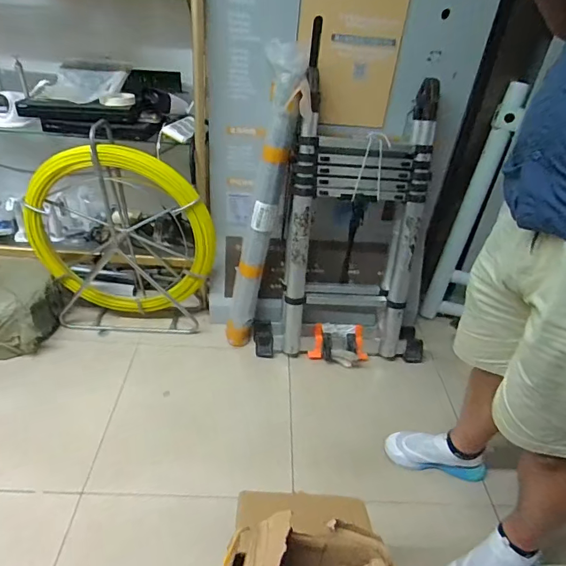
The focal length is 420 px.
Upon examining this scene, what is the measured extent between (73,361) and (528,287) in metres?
1.529

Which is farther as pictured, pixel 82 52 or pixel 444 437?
pixel 82 52

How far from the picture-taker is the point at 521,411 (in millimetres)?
769

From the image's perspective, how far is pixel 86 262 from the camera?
202.9 centimetres

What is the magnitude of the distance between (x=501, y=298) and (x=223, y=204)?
1.187 metres

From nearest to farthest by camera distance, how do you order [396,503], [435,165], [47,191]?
[396,503] < [47,191] < [435,165]

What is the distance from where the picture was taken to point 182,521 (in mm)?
1186

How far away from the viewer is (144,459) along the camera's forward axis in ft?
4.357

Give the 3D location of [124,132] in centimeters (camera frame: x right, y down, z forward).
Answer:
(-57.8, -54.9, 153.9)

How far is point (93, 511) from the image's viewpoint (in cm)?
119.6

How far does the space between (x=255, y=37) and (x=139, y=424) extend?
1346 millimetres

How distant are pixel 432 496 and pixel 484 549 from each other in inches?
8.66

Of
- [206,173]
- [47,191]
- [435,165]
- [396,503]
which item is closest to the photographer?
[396,503]

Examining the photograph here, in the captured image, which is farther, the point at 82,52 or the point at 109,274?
the point at 109,274

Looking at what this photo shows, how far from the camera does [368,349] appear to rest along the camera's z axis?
180.3 centimetres

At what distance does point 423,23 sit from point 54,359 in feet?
5.935

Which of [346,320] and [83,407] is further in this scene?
[346,320]

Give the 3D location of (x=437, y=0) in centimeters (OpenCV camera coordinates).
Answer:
(51.5, -94.2, 140.4)

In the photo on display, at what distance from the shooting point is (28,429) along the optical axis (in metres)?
1.354

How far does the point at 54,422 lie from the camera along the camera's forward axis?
138.5cm

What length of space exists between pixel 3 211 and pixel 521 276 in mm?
1905

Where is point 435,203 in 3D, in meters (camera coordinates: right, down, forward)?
(0.709, -0.373, 1.959)

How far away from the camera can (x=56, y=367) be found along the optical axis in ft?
5.116
